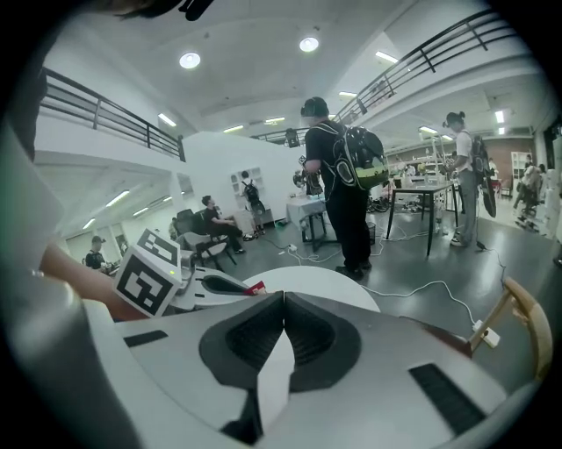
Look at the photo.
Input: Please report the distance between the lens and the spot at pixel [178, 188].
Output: ~3.29 m
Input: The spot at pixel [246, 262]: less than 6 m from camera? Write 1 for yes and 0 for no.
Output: 1
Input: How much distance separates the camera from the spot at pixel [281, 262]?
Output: ~2.04 m
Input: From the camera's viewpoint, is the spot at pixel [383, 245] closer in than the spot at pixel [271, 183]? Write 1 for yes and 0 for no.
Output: 1
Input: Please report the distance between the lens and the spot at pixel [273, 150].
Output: ~4.38 m
